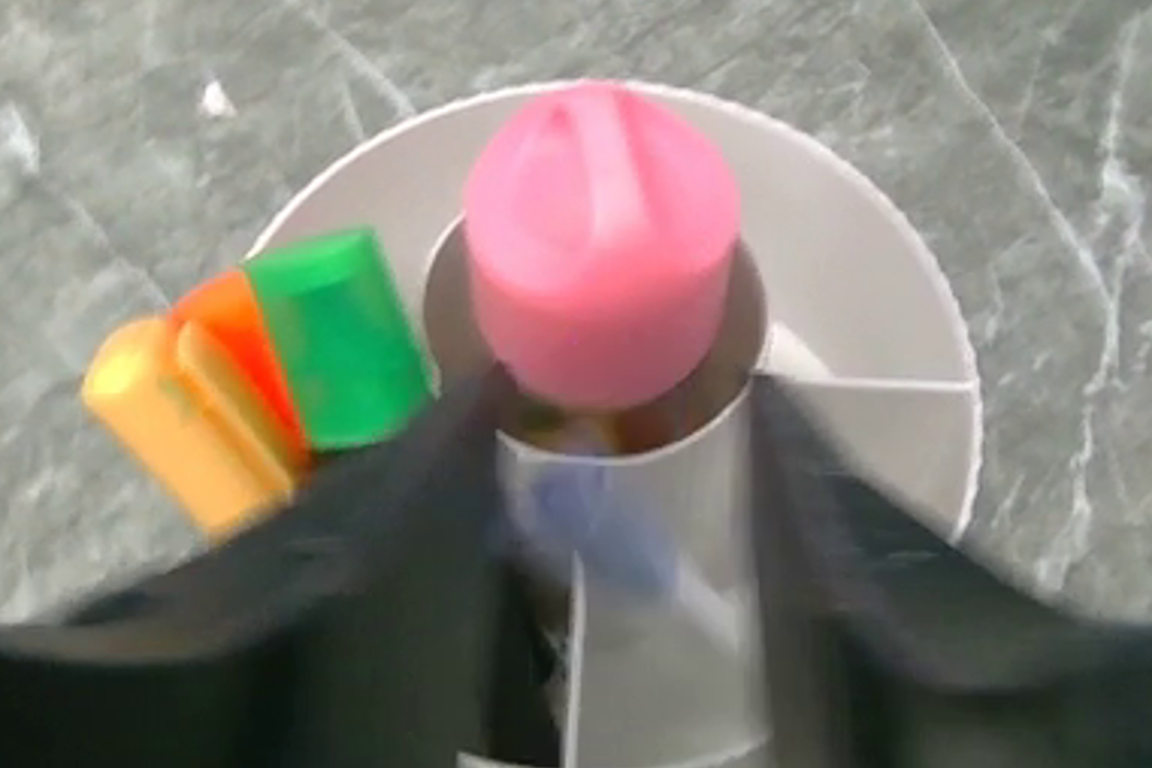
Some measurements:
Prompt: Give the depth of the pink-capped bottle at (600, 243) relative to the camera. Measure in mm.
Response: approx. 169 mm

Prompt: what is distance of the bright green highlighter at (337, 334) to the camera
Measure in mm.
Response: approx. 189 mm

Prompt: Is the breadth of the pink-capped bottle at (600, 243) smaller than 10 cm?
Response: yes

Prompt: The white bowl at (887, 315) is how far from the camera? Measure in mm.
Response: approx. 254 mm

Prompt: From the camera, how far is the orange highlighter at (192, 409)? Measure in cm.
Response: approx. 18.9 cm

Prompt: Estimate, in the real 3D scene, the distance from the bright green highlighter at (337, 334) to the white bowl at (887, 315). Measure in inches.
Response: approx. 4.7 in

